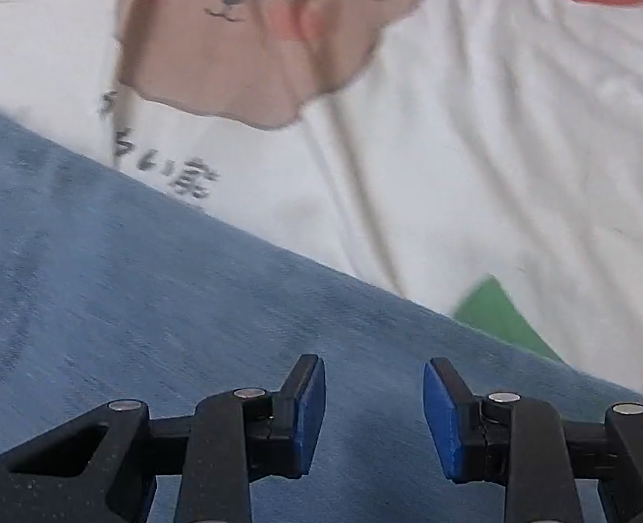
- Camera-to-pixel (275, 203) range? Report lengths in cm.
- around 24.9 cm
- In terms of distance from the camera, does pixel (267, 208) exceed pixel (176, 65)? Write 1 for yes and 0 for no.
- 0
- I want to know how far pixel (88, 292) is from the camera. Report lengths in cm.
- around 22.6 cm
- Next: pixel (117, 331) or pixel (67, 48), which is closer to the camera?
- pixel (117, 331)
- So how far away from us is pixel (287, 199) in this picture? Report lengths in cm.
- around 24.9 cm
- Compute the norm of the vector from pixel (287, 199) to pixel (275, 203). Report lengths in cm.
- around 0.6 cm
